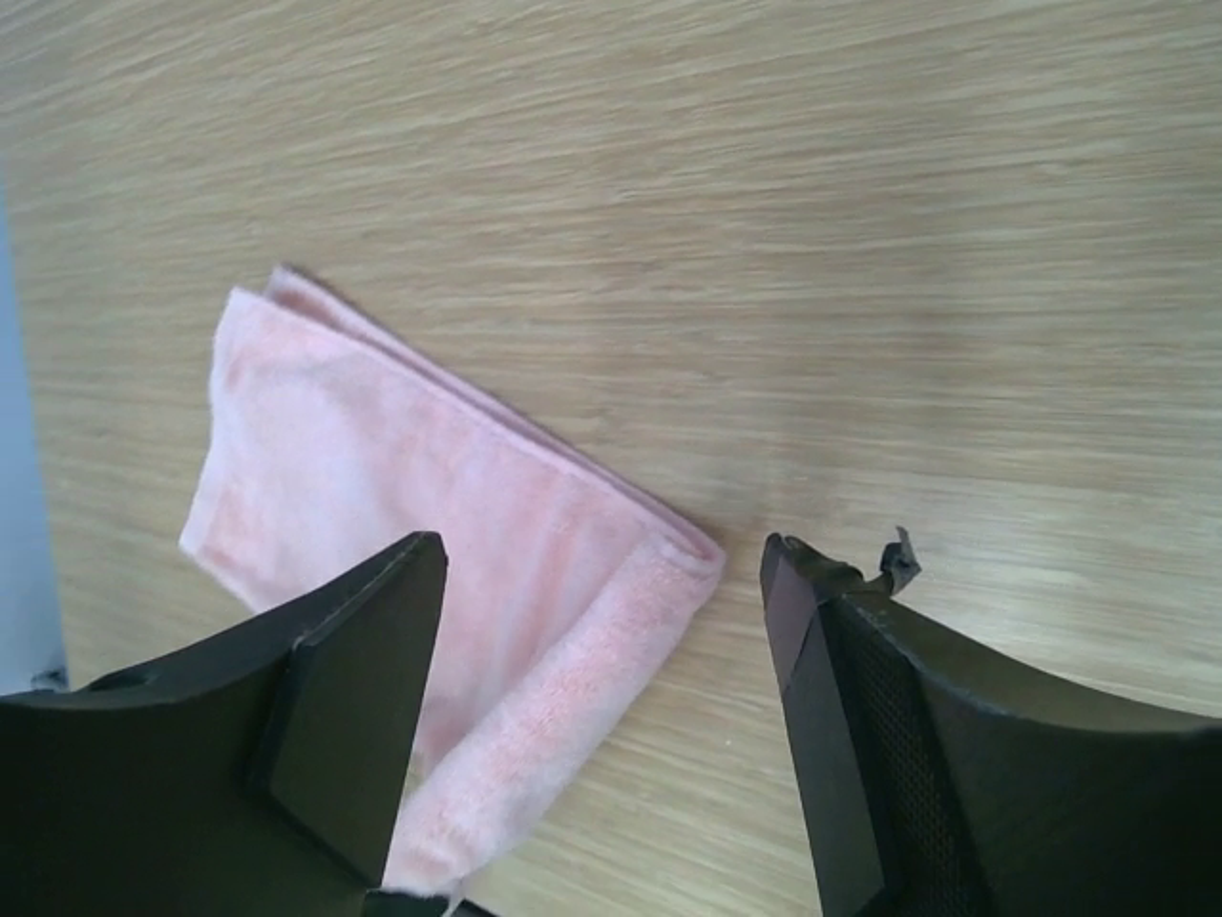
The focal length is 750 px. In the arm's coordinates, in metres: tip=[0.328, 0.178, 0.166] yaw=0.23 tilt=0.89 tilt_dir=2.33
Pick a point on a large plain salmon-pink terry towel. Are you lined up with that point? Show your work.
Large plain salmon-pink terry towel: pixel (350, 444)
Where the gripper would land if it went straight down: (827, 459)
Offset right in the image ≈ -0.261 m
Offset up in the image ≈ -0.012 m
Image right, in the arm's axes = (cos(yaw), sin(yaw)) = (cos(0.23), sin(0.23)) = (0.974, 0.228)
Image up, in the arm's axes = (-sin(yaw), cos(yaw)) = (-0.228, 0.974)
Move = offset right * image right + offset up * image up = -0.261 * (0.974, 0.228) + (-0.012) * (-0.228, 0.974) = (-0.251, -0.071) m
Target = tip + move = (0.328, 0.178) + (-0.251, -0.071) = (0.077, 0.107) m
Length of the move = sqrt((-0.251)^2 + (-0.071)^2) = 0.261 m
Lined up (within 0.02 m)? 0.261 >= 0.02, so no
